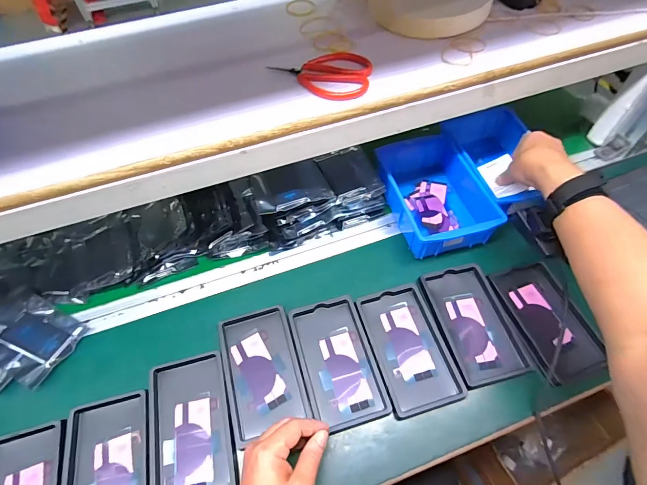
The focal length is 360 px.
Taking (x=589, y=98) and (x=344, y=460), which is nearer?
(x=344, y=460)

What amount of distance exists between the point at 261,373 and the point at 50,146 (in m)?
0.365

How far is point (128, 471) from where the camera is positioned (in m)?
0.413

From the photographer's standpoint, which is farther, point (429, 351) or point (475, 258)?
point (475, 258)

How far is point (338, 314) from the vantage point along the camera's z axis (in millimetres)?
504

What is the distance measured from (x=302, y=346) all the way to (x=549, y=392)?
1.025 ft

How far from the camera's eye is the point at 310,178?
21.58 inches

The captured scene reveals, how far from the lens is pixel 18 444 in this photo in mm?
420

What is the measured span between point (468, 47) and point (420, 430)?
0.477 m

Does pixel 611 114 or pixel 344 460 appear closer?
pixel 344 460

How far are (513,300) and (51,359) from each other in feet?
2.078

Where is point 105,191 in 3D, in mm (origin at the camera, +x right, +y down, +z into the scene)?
(-234, -55, 387)

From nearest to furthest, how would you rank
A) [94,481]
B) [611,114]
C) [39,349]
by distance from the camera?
[94,481], [39,349], [611,114]

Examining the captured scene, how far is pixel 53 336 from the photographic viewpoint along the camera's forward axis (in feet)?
1.613

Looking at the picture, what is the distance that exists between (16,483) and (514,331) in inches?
24.59

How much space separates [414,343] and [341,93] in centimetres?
32.9

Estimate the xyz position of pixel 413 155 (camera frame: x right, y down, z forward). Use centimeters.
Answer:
(15.7, -15.2, 63.5)

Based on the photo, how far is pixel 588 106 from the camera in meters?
0.681

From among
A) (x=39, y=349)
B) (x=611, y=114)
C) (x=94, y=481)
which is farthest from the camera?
(x=611, y=114)

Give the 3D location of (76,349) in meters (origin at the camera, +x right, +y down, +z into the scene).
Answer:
(-0.333, 0.145, 0.486)

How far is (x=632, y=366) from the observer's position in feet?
1.053

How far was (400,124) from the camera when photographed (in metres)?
0.445

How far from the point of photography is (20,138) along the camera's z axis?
0.396 meters
